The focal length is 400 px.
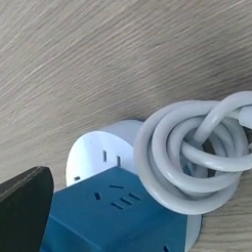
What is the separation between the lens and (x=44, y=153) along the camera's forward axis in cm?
37.2

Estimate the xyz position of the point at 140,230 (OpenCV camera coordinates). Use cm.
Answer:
(0.7, 4.9, 18.8)

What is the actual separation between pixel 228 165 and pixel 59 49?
7.38 inches

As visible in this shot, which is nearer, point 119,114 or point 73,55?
point 119,114

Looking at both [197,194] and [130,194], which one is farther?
[130,194]

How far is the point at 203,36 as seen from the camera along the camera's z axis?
0.216m

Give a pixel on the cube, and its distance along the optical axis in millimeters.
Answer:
[110,239], 181 millimeters

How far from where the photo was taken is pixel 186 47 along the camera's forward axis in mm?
226

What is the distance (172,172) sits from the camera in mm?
184

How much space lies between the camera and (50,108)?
347mm

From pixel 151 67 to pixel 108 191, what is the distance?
8.2 centimetres

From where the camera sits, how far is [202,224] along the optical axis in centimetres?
24.9

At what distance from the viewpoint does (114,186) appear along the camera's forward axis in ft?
0.737

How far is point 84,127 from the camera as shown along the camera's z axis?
0.318 metres

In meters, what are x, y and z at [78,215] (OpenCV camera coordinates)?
(-0.023, 0.044, 0.199)

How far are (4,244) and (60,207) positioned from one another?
0.309 ft

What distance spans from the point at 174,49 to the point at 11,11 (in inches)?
7.32

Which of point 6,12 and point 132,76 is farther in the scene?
point 6,12
